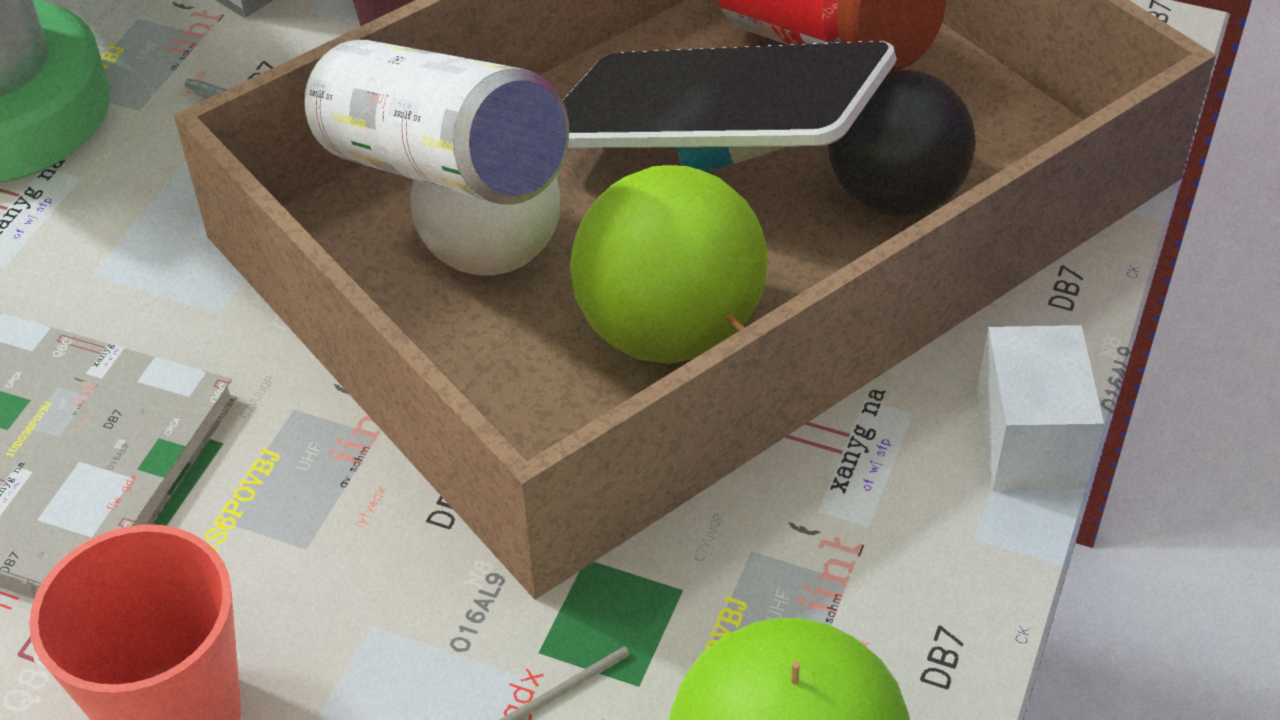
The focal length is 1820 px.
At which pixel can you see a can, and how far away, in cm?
[439, 119], 70.2 cm

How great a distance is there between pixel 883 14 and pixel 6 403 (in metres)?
0.425

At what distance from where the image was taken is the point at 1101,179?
81.1 cm

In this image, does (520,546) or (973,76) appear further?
(973,76)

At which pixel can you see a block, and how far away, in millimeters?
[1038,408], 719 millimeters

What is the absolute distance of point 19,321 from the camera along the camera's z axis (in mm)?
800

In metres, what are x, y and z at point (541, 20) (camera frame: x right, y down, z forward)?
(-0.048, -0.167, 0.897)

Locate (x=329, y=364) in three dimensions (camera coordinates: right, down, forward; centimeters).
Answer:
(-13.4, 0.2, 78.8)

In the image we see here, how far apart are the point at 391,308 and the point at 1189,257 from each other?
1.420 m

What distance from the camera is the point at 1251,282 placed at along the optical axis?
2007 millimetres

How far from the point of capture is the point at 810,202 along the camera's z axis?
0.855 meters

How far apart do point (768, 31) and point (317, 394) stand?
0.290 m

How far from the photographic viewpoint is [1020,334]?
2.444 ft

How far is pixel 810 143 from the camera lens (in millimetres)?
771

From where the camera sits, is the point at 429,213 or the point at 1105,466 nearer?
the point at 429,213

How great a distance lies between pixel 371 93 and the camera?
74.5 centimetres

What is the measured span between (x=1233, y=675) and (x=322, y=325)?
117.8 cm

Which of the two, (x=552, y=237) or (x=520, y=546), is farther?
(x=552, y=237)

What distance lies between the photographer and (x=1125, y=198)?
2.752 ft
